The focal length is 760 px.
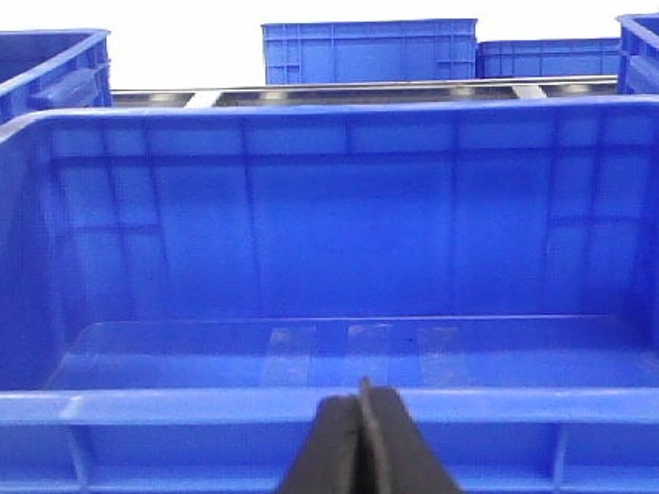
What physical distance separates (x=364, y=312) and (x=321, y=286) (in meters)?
0.038

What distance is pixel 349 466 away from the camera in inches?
3.54

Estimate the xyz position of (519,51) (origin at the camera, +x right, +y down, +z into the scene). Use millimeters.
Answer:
(458, -470, 1825)

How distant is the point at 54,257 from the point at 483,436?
1.265 feet

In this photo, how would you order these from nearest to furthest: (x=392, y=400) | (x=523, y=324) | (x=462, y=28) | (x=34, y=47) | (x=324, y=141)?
(x=392, y=400) < (x=324, y=141) < (x=523, y=324) < (x=34, y=47) < (x=462, y=28)

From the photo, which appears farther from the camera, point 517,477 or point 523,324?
point 523,324

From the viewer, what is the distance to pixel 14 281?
46.6cm

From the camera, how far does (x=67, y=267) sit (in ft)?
1.751

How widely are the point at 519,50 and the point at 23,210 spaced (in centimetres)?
155.9

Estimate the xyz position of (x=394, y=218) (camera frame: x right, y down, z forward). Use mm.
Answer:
(44, -20, 519)

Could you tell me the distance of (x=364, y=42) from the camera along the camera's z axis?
1.516 metres

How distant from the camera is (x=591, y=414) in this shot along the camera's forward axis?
0.204m

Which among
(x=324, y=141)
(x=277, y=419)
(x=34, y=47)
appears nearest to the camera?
(x=277, y=419)

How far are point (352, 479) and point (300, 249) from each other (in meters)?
0.447

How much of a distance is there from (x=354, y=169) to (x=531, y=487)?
316 millimetres

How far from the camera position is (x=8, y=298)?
17.98 inches

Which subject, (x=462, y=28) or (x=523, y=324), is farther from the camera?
(x=462, y=28)

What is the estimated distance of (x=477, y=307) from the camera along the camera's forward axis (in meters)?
0.545

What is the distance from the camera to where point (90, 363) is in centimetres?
52.2

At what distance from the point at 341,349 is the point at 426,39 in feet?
3.660

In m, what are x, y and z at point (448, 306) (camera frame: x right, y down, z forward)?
(0.086, 0.043, 0.546)

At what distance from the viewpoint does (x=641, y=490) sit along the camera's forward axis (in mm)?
218
